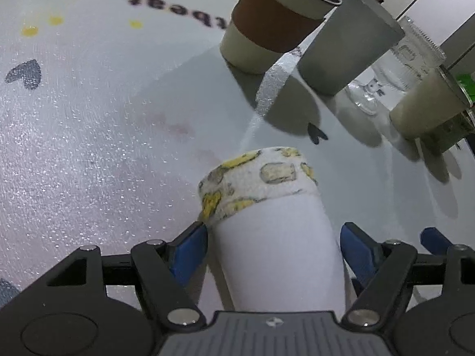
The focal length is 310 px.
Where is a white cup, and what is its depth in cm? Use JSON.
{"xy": [280, 251], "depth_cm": 12.2}
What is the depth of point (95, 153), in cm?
15.8
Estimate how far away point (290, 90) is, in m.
0.303
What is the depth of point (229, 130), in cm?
22.8
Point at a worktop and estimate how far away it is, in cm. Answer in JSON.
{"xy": [70, 137], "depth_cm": 15.3}
